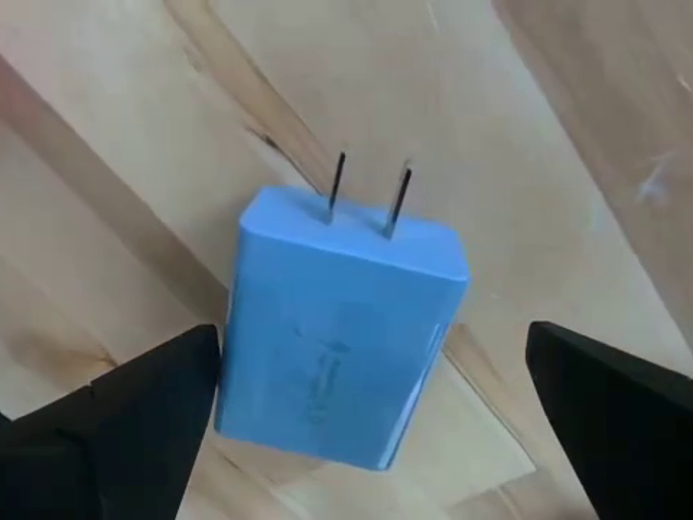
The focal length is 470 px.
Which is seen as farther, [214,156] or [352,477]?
[352,477]

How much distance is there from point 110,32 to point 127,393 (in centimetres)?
7.8

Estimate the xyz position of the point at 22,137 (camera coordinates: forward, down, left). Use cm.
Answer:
(11.2, -3.0, 7.9)

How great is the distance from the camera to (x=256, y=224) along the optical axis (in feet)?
0.29

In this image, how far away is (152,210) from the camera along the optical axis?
0.12m

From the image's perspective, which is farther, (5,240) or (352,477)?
(352,477)

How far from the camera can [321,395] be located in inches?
3.98

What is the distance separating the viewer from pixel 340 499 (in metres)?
0.16

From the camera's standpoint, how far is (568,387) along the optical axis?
0.302 ft

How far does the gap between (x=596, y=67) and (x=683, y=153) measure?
2.8 centimetres

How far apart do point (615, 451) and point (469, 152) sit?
0.213 ft

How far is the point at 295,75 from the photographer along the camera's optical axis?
0.10 metres

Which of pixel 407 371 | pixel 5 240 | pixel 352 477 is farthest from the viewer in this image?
pixel 352 477

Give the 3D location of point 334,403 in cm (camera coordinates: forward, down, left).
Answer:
(10.2, 3.1, 0.3)

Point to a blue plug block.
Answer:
(337, 347)

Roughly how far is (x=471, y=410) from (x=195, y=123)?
10.9 cm

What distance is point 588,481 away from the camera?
8.7 centimetres

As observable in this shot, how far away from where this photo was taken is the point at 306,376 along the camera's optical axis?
0.324ft
